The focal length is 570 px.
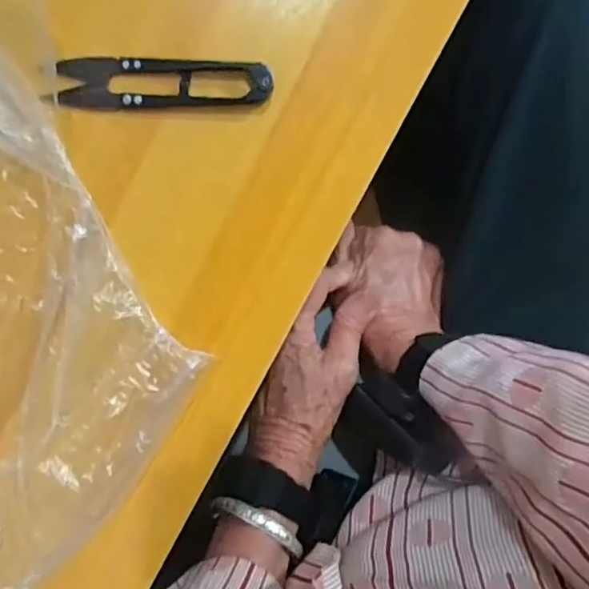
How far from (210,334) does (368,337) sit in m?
0.126

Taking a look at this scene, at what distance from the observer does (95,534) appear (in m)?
0.282

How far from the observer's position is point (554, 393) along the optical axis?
25.2 cm

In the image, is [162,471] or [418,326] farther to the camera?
[418,326]

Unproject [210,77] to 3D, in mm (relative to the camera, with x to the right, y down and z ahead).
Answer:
(-39, -101, 263)

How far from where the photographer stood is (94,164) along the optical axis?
25.9 centimetres

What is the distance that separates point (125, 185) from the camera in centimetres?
26.4

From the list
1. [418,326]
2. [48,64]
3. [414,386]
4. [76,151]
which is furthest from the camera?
[418,326]

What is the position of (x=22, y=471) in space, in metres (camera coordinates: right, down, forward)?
(-0.134, 0.087, 0.279)

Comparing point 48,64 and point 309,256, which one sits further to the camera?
point 309,256

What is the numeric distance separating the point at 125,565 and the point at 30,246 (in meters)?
0.167

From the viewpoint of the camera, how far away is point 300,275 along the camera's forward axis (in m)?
0.280

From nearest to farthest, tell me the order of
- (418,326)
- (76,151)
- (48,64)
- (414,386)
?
(48,64)
(76,151)
(414,386)
(418,326)

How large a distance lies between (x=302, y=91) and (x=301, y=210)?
2.13 inches

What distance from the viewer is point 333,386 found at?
343mm

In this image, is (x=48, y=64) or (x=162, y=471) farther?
(x=162, y=471)

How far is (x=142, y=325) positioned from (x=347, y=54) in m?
0.159

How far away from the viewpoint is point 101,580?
289mm

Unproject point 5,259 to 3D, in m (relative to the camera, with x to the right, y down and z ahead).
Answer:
(-0.135, -0.016, 0.265)

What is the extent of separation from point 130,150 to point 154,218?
1.29 inches

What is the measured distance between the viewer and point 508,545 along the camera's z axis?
276 millimetres

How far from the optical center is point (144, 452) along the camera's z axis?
0.920 feet

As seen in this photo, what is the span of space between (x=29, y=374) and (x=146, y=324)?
6.1 cm
